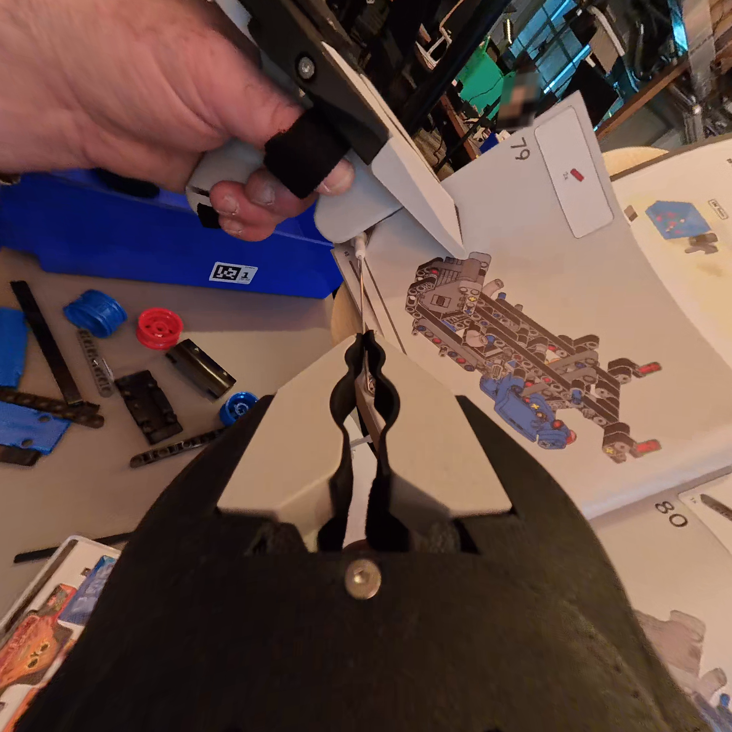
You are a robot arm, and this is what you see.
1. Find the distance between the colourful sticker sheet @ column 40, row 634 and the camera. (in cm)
approx. 16.6cm
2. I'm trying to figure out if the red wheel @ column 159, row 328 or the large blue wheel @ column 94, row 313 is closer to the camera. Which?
the large blue wheel
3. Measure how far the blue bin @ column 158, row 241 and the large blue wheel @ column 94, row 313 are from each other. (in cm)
approx. 6.9cm
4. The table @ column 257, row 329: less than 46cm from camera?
yes
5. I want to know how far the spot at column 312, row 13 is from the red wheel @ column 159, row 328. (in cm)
approx. 23.6cm
